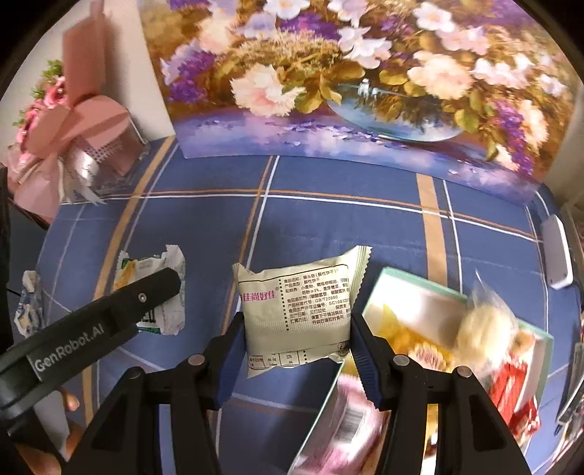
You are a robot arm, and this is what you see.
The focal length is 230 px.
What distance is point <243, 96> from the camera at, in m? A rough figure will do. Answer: Looks like 0.22 m.
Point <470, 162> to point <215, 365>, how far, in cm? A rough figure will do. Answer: My estimate is 35 cm.
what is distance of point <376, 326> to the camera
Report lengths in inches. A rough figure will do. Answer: Its depth is about 7 in.
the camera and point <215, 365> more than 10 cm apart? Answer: No.
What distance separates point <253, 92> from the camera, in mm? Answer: About 211 mm from the camera.
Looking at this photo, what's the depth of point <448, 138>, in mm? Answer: Roughly 203 mm.
